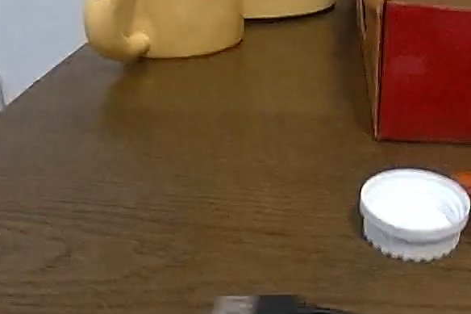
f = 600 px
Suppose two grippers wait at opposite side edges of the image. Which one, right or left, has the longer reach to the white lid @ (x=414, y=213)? left
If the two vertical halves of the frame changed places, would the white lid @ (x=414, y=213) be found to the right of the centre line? no
